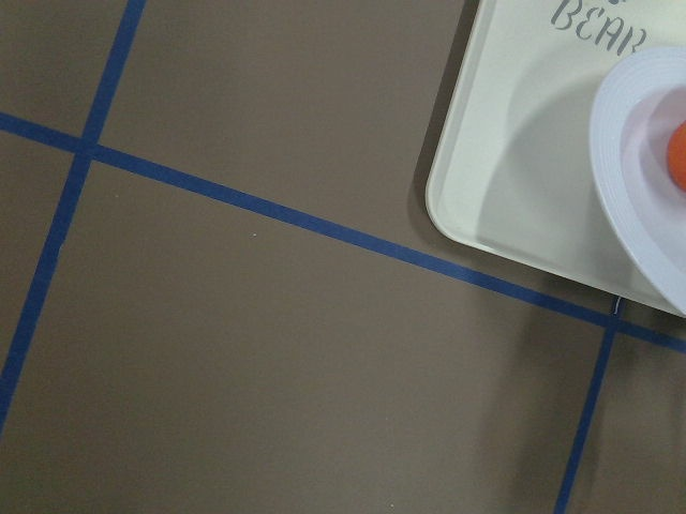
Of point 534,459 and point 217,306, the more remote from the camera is point 534,459.
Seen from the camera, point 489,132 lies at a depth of 36.7 cm.
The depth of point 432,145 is 35.9 cm.
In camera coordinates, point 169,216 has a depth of 32.0 cm.
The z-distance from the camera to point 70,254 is 30.7 cm.
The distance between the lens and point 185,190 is 32.2 cm.
